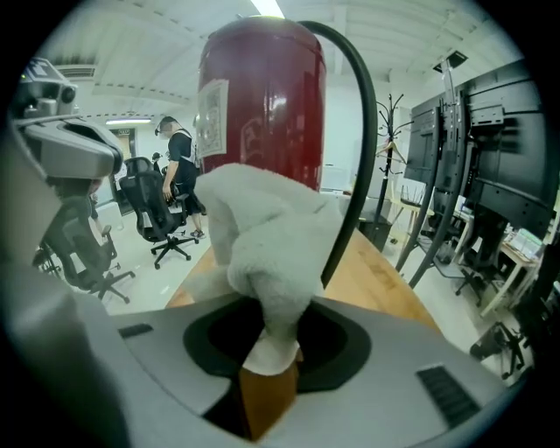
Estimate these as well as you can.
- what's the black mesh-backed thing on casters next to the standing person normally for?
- sitting at a desk
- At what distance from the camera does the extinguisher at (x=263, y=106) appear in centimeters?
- 6.9 cm
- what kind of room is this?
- It's an office or lab-type room with a pale floor, desks and rolling chairs.
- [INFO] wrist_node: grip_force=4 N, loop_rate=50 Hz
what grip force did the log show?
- The log shows a grip force of 4 N.
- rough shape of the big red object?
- upright cylinder
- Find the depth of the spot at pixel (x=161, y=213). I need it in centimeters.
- 107.1 cm
